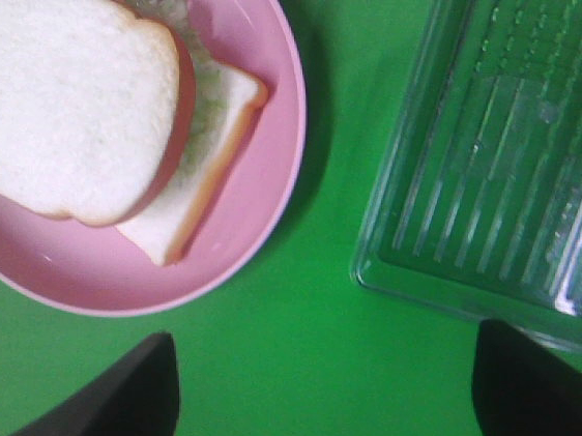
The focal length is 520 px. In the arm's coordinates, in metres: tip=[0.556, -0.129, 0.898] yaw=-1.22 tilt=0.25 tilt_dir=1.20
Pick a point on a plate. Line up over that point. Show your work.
Plate: at (81, 269)
Going straight down, the gripper lands at: (366, 232)
Error right in the image: about -0.153 m
Error up in the image: about -0.024 m
Image right, in the arm's axes = (cos(yaw), sin(yaw)) = (cos(-1.22), sin(-1.22)) = (0.344, -0.939)
Image up, in the arm's axes = (-sin(yaw), cos(yaw)) = (0.939, 0.344)
Move = error right * image right + error up * image up = -0.153 * (0.344, -0.939) + (-0.024) * (0.939, 0.344) = (-0.075, 0.135) m
Target = tip + move = (0.556, -0.129) + (-0.075, 0.135) = (0.481, 0.006) m
Length of the move = sqrt((-0.075)^2 + 0.135^2) = 0.154 m
Lined up before moving (within 0.02 m)? 0.154 >= 0.02, so no
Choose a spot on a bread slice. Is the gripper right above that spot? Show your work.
Bread slice: at (90, 82)
Going straight down, the gripper lands at: (366, 232)
Error right in the image: about -0.117 m
Error up in the image: about 0.072 m
Image right, in the arm's axes = (cos(yaw), sin(yaw)) = (cos(-1.22), sin(-1.22)) = (0.344, -0.939)
Image up, in the arm's axes = (-sin(yaw), cos(yaw)) = (0.939, 0.344)
Move = error right * image right + error up * image up = -0.117 * (0.344, -0.939) + 0.072 * (0.939, 0.344) = (0.027, 0.135) m
Target = tip + move = (0.556, -0.129) + (0.027, 0.135) = (0.583, 0.006) m
Length of the move = sqrt(0.027^2 + 0.135^2) = 0.138 m
Lined up (within 0.02 m)? 0.138 >= 0.02, so no
